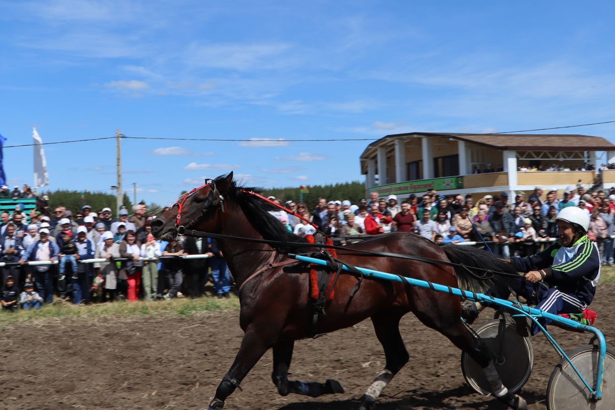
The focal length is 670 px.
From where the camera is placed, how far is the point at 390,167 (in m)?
43.4

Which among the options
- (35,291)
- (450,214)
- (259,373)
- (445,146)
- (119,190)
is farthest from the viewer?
(445,146)

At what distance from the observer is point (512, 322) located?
603cm

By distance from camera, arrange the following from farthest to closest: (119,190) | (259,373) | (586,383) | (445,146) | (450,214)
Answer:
(445,146) > (119,190) > (450,214) > (259,373) > (586,383)

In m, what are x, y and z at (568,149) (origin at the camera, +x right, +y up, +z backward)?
(13.48, 2.89, -35.17)

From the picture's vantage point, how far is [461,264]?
19.1ft

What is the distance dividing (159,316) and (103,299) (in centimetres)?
199

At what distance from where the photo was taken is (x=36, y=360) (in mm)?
7526

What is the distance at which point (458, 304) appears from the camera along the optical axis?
18.4 feet

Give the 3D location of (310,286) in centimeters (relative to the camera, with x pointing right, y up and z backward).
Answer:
(2, -64, -532)

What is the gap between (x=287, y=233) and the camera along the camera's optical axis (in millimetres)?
5610

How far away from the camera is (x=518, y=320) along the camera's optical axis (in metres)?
5.75

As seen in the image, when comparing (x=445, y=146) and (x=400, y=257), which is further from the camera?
(x=445, y=146)

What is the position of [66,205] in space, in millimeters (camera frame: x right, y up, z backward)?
(-16751, -7, -46217)

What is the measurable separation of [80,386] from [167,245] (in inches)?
204

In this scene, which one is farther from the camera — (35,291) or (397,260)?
(35,291)

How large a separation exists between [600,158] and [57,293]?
108ft

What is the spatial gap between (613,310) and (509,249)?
13.4ft

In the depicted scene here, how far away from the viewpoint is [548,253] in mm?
5698

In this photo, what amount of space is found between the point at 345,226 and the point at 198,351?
18.2ft

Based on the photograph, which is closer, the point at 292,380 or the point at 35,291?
the point at 292,380

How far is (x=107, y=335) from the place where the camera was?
8.65 meters

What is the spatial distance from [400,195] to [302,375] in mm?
32125
